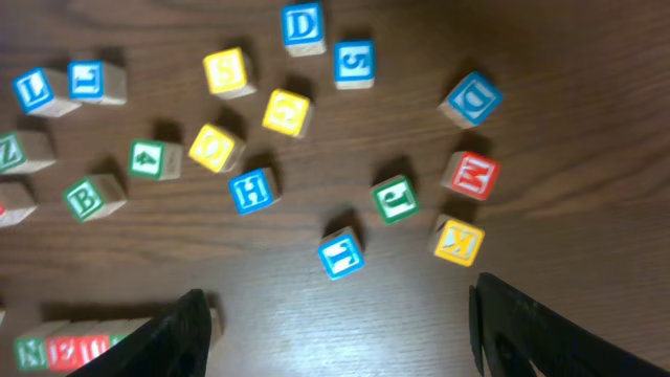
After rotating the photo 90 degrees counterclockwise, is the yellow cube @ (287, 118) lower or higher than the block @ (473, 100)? lower
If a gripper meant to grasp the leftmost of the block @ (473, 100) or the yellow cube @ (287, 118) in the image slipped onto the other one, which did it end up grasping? the block
